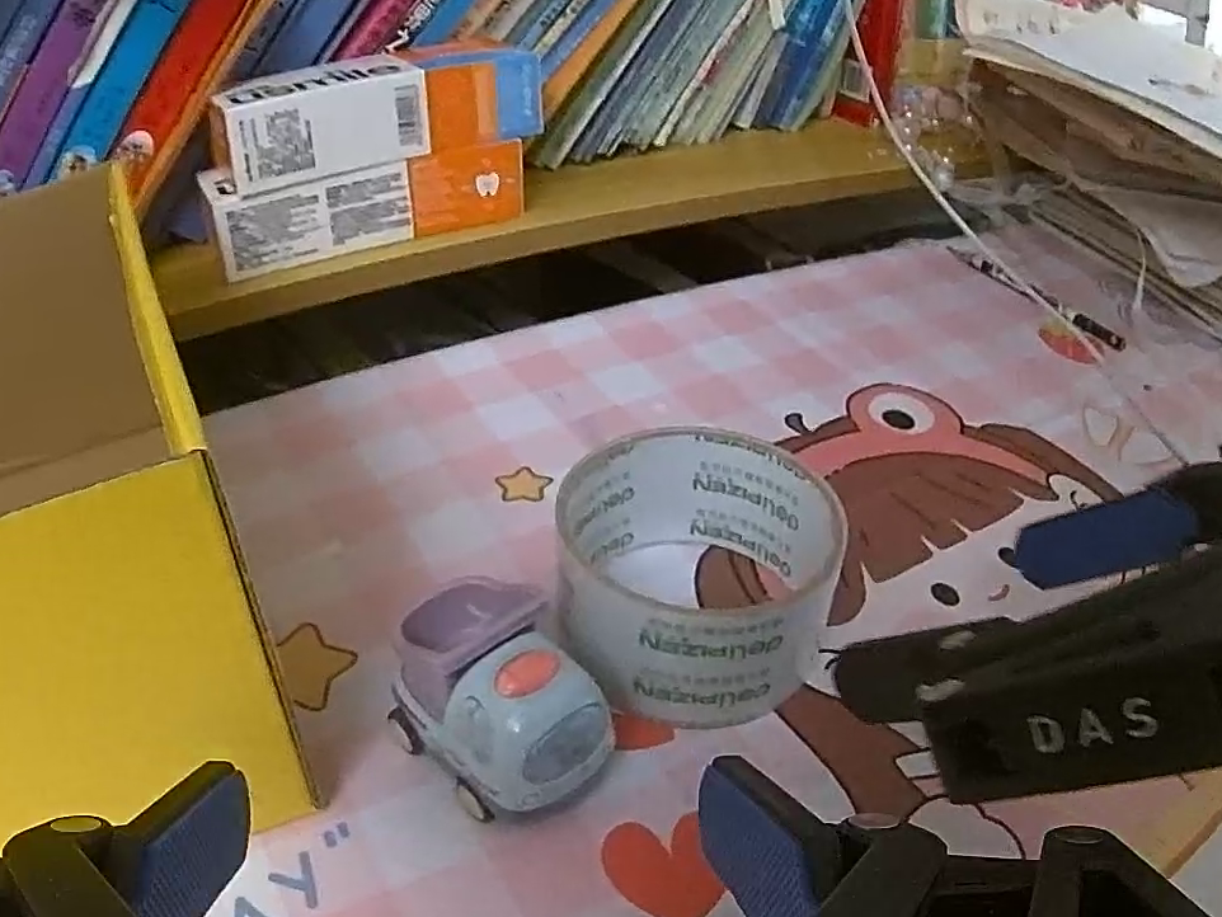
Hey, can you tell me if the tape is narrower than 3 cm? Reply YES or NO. NO
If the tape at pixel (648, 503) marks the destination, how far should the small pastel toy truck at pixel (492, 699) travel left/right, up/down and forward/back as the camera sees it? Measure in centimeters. Right 5.2 cm, up 5.0 cm and forward 8.1 cm
